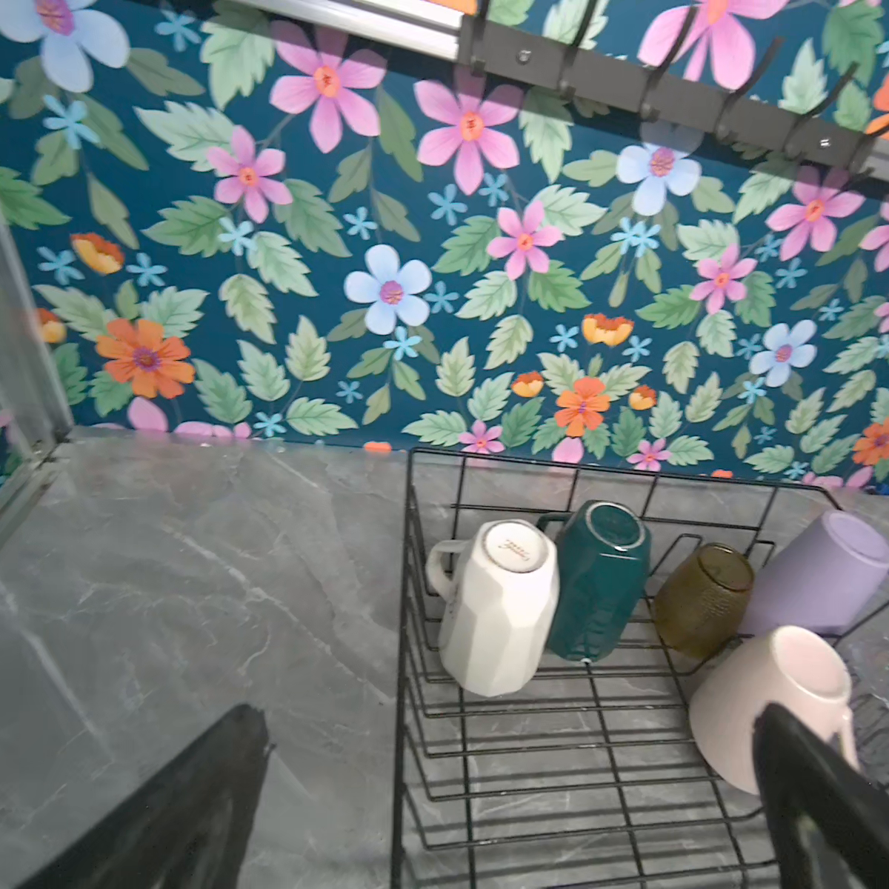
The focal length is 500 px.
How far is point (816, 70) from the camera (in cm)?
46.1
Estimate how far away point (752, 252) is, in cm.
56.6
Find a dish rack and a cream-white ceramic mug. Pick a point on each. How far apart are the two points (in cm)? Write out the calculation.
Dish rack: at (558, 785), depth ≈ 36.7 cm
Cream-white ceramic mug: at (785, 668), depth ≈ 32.6 cm
Difference across the image ≈ 17.6 cm
Depth difference = 36.7 - 32.6 = 4.1 cm
Straight-line distance = sqrt(difference across the image^2 + depth difference^2) = sqrt(17.6^2 + 4.1^2) = 18.1 cm
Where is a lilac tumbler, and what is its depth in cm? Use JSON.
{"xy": [815, 584], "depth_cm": 41.3}
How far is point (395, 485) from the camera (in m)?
0.567
